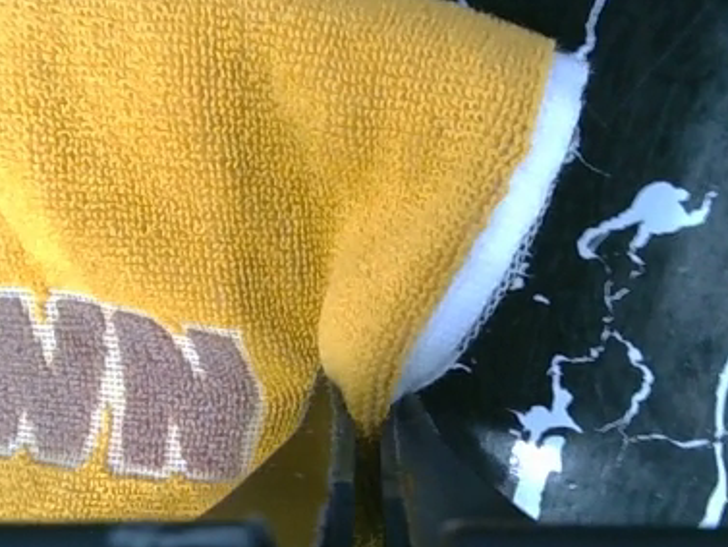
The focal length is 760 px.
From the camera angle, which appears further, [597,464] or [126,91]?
[597,464]

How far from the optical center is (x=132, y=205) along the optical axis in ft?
0.430

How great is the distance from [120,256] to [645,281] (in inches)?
3.71

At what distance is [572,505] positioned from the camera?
0.496 feet

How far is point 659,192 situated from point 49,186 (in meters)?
0.106

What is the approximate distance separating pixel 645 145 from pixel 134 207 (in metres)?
0.089

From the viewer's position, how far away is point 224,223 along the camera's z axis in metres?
0.130

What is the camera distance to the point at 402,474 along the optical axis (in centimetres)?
9.3

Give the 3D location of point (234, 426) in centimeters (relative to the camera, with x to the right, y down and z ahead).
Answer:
(-2.5, 2.9, 14.5)

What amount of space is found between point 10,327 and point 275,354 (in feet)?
0.176

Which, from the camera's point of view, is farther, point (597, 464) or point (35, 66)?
point (597, 464)

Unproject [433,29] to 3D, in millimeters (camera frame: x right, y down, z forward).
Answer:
(10, -36, 114)

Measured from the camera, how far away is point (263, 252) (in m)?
0.131

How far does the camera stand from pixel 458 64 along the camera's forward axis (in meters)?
0.112

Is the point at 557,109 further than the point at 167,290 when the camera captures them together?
No

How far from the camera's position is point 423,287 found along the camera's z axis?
118 millimetres

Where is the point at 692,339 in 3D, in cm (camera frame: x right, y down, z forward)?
(6.0, 1.2, 13.7)

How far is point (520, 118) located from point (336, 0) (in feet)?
0.109

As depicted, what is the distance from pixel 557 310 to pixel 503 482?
0.039m

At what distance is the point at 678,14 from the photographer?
4.82 inches

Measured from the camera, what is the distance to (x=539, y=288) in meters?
0.140
